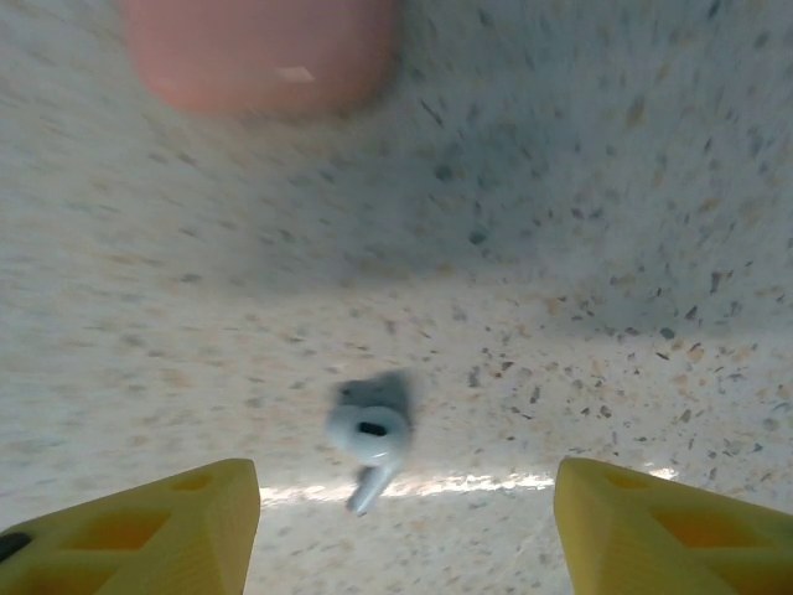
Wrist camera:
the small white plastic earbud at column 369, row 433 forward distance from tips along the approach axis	2.6 centimeters.
